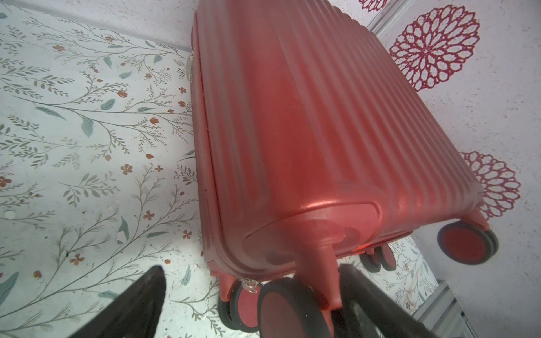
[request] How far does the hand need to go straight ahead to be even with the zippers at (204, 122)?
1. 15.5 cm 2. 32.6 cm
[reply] 1. 15.5 cm
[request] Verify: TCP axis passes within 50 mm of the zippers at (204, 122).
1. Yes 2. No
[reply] 2. No
